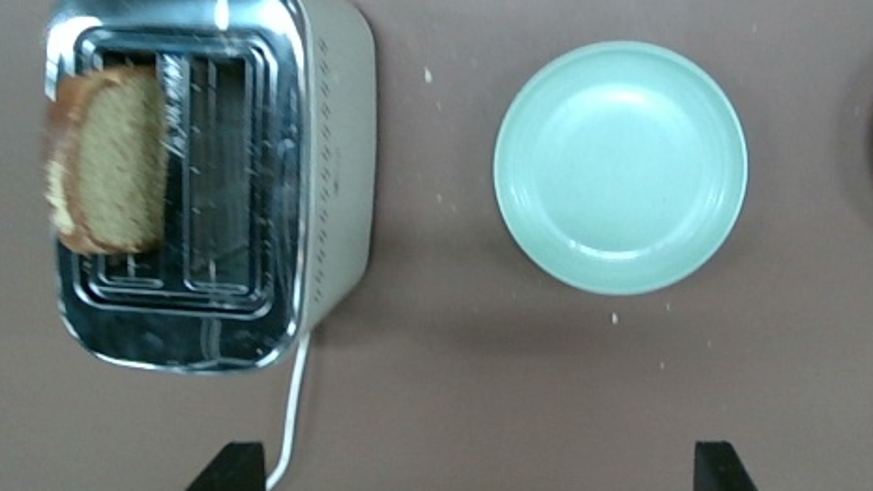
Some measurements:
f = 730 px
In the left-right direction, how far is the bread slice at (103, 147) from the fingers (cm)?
22.3 cm to the left or so.
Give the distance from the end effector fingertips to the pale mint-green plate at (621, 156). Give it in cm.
Estimated at 43.8 cm.
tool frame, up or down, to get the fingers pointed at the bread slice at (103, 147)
Shift up.
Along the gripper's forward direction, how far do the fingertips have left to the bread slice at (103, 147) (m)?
Approx. 0.237 m.
